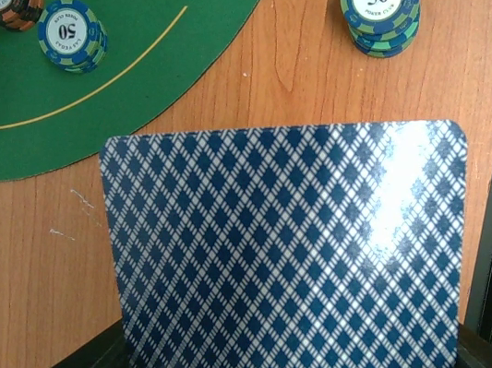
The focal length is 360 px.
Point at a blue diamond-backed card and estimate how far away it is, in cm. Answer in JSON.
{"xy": [286, 257], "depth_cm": 6.2}
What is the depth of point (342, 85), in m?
0.22
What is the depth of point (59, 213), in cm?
24.6
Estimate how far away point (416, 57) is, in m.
0.21
